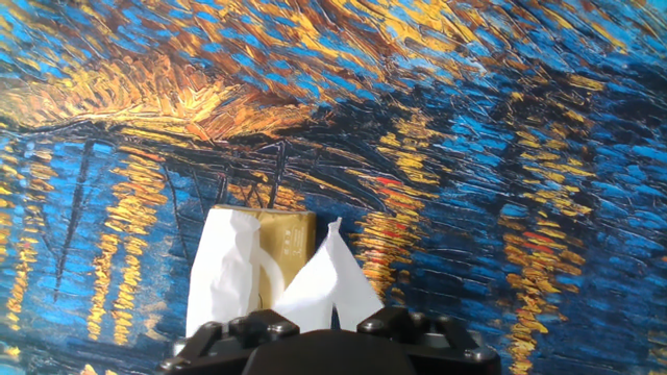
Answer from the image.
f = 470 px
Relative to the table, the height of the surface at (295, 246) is 5 centimetres.
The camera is 44 centimetres above the table.
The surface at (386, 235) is 0 centimetres above the table.
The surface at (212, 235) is 9 centimetres above the table.
